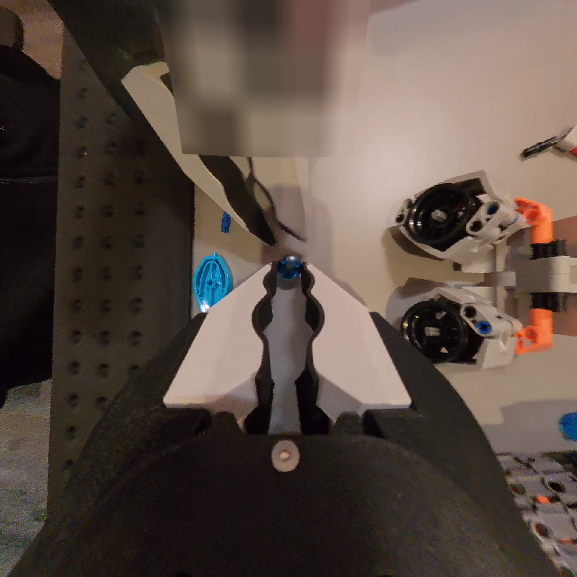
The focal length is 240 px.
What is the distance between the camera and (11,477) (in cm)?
105.1

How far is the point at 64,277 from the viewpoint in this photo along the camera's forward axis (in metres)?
0.168

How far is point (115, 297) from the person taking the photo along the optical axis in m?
0.162

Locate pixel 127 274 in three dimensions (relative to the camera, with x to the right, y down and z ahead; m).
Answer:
(-0.107, -0.009, 0.161)

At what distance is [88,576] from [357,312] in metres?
0.088

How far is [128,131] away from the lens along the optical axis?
0.166 meters

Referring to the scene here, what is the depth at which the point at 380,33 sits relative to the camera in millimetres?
166

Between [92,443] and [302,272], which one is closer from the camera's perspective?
[92,443]

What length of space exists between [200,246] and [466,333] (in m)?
0.168

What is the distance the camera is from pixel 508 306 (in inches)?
5.24

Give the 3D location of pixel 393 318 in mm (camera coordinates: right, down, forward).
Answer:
(68, 19, 156)

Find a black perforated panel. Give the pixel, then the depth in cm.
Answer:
[109,249], 16.4 cm

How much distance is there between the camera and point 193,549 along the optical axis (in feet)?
0.126

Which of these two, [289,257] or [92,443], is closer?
[92,443]

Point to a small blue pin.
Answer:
(224, 221)

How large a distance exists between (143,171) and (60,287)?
0.099 m

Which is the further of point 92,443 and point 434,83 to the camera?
point 434,83

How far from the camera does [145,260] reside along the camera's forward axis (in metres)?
0.160

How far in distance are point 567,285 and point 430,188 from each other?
7.2 cm

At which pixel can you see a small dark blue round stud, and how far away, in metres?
[289,271], 0.149 metres
